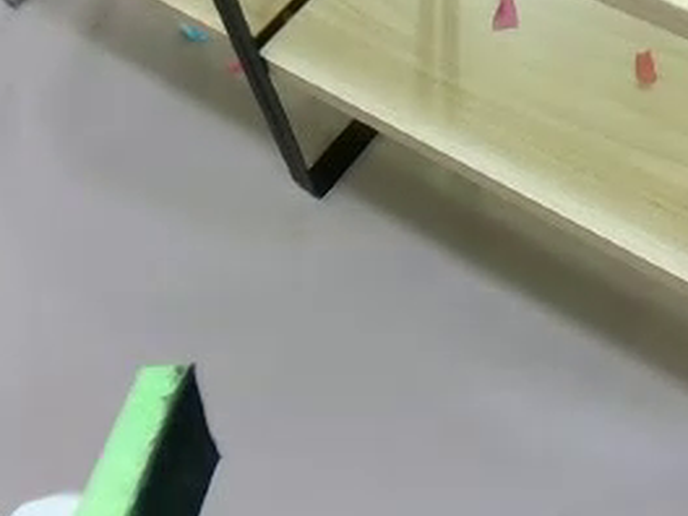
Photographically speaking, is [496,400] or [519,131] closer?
[519,131]

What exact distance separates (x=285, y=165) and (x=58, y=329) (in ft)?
0.696

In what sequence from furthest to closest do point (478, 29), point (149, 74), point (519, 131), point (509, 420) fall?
1. point (149, 74)
2. point (509, 420)
3. point (478, 29)
4. point (519, 131)

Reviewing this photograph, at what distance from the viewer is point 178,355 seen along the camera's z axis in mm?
659

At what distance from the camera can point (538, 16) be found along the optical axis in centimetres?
53.5

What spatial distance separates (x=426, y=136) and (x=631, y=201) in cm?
11.8

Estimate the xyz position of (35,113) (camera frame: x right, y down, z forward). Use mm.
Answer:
(-276, -122, 799)

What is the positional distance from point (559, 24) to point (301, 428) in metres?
0.305

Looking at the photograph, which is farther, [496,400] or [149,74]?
[149,74]

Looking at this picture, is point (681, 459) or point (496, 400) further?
point (496, 400)

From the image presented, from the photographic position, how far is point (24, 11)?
2.859 ft

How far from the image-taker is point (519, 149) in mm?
493

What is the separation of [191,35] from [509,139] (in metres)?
0.405

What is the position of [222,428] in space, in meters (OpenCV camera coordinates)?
(-0.082, 0.116, 0.627)

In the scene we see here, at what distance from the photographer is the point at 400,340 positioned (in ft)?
2.072

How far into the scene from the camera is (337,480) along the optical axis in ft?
1.946

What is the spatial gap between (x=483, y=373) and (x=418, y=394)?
4.4cm

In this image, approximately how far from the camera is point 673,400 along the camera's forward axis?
568 mm

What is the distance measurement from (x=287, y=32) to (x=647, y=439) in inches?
13.30

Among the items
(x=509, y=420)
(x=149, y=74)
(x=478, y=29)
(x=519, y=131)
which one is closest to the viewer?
(x=519, y=131)

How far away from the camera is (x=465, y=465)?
58.1 cm

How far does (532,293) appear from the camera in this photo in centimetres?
62.6

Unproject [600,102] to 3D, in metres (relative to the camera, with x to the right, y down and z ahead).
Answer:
(0.140, -0.084, 0.497)
